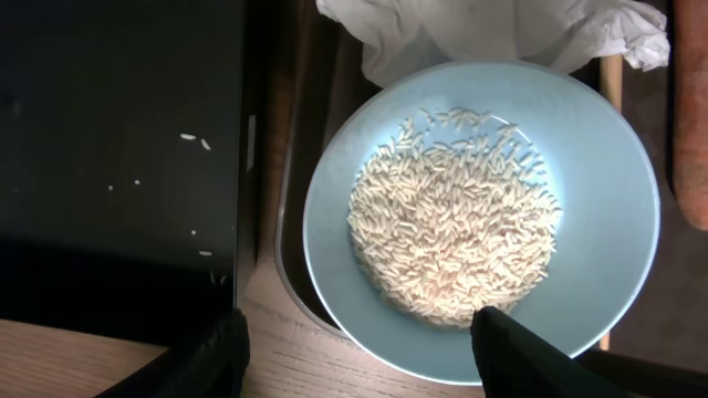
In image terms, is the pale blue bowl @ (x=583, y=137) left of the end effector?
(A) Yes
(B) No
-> B
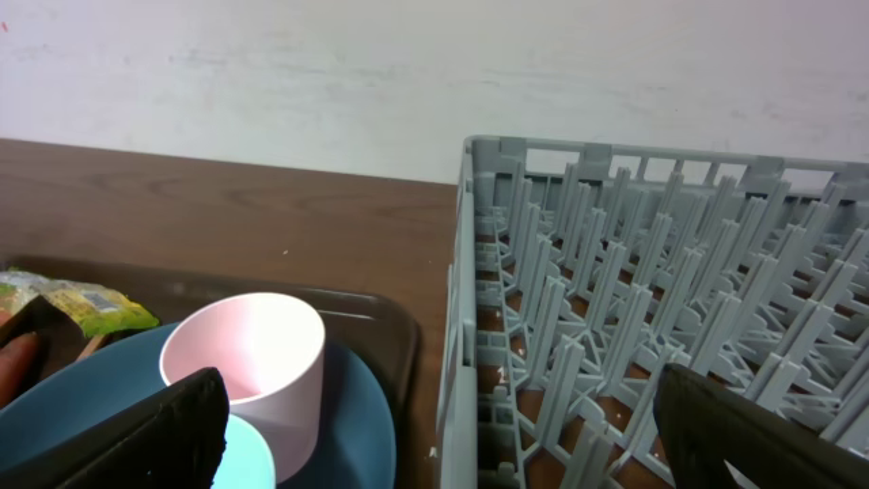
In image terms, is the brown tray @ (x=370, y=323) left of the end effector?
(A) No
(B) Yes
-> B
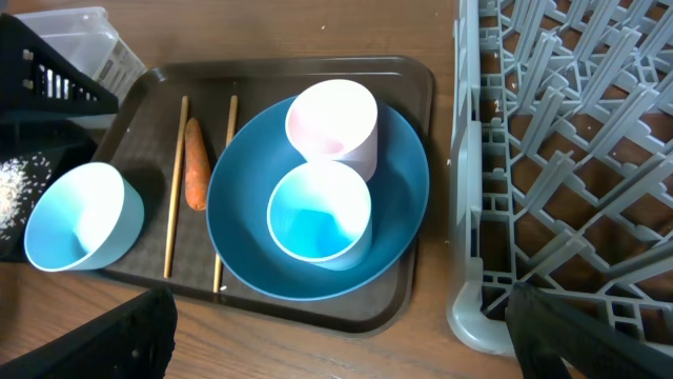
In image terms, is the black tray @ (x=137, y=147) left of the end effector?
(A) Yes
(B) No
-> A
